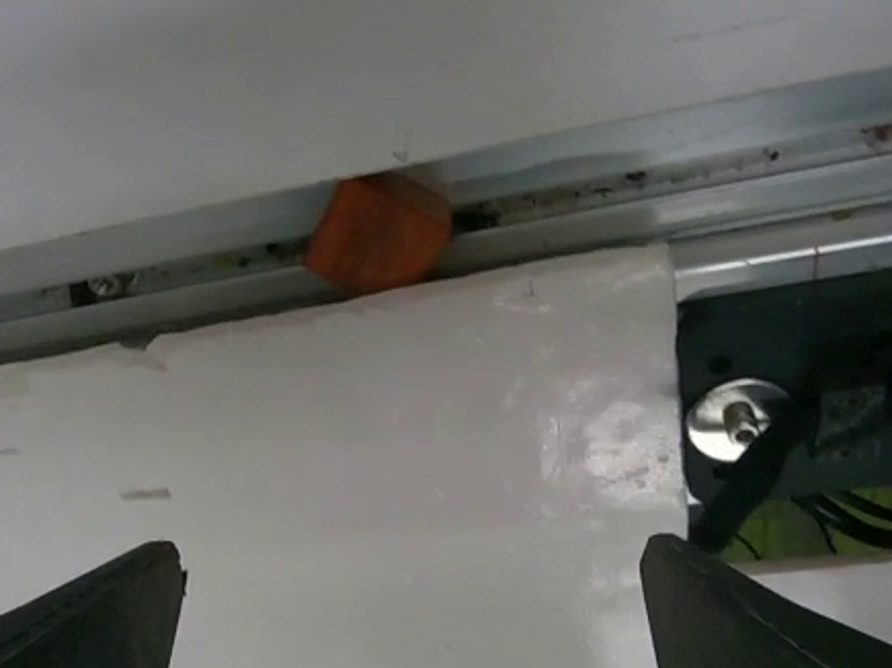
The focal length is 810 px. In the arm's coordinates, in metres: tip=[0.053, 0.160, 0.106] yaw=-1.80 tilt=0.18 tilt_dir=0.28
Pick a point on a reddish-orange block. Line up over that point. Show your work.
Reddish-orange block: pixel (382, 236)
Where the gripper would land: (447, 305)
Gap right in the picture: about -0.017 m
Gap up in the picture: about 0.017 m
Picture right, in the arm's axes = (cos(yaw), sin(yaw)) = (cos(-1.80), sin(-1.80)) = (-0.227, -0.974)
Picture up, in the arm's axes = (-sin(yaw), cos(yaw)) = (0.974, -0.227)
Move = gap right * picture right + gap up * picture up = -0.017 * (-0.227, -0.974) + 0.017 * (0.974, -0.227) = (0.020, 0.013) m
Target = tip + move = (0.053, 0.160) + (0.020, 0.013) = (0.073, 0.173) m
Length of the move = sqrt(0.020^2 + 0.013^2) = 0.024 m
Already lined up (within 0.02 m)? 0.024 >= 0.02, so no
